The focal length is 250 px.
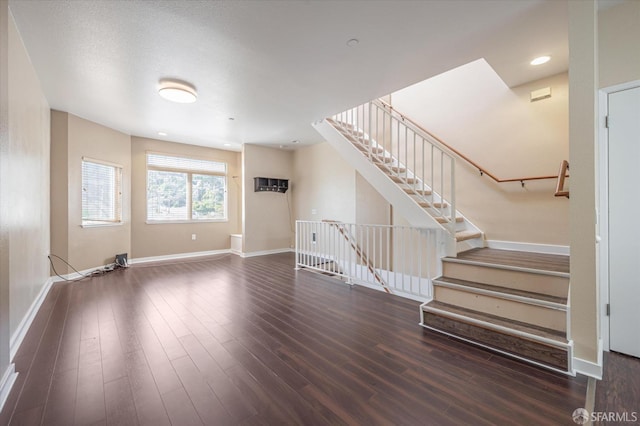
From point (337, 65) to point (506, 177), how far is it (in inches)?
108

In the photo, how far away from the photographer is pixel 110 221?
498cm

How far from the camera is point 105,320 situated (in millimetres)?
2686

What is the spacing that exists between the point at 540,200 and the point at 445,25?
2461 millimetres

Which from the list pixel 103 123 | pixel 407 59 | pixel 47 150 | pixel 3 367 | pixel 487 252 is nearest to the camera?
pixel 3 367

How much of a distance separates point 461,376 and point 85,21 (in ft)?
13.4

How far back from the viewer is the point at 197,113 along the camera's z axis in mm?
4191

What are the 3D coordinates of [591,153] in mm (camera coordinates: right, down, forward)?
(1858, -407, 1701)

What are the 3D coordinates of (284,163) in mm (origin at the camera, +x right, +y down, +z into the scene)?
(-996, -1389, 6977)

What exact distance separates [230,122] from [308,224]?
241cm

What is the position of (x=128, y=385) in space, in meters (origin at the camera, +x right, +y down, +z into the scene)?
(-1.30, 1.17, 1.69)

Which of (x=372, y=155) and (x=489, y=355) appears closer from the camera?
(x=489, y=355)

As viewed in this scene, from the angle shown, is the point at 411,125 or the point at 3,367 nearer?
the point at 3,367

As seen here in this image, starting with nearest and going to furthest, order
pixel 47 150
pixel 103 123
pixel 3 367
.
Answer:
pixel 3 367 → pixel 47 150 → pixel 103 123

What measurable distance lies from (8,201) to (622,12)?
516 cm

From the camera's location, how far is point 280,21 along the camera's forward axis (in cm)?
211

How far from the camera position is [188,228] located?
621 centimetres

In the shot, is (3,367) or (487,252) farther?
(487,252)

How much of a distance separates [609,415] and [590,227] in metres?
1.12

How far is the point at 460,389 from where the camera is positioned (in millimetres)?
1623

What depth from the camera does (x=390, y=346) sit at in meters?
2.14

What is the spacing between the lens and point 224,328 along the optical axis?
2.50m

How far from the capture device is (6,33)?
1912mm
